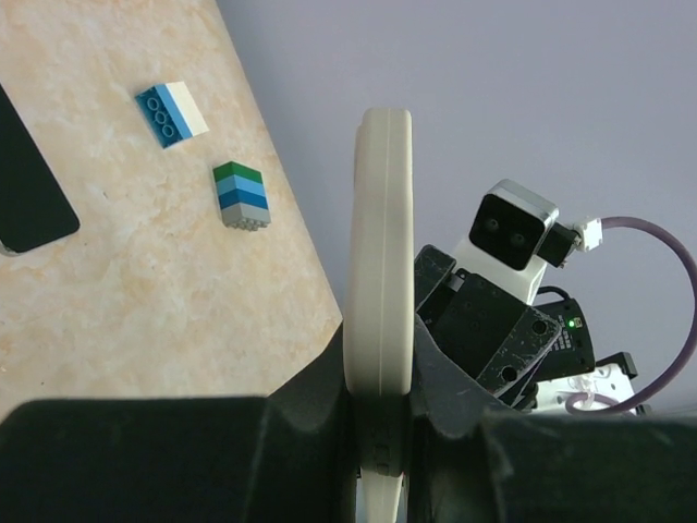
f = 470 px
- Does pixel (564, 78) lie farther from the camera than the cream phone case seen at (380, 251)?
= yes
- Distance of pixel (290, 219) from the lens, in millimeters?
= 784
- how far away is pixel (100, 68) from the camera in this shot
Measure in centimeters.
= 51.3
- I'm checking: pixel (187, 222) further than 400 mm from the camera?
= yes
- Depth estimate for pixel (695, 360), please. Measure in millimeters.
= 734
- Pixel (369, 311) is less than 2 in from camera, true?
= no
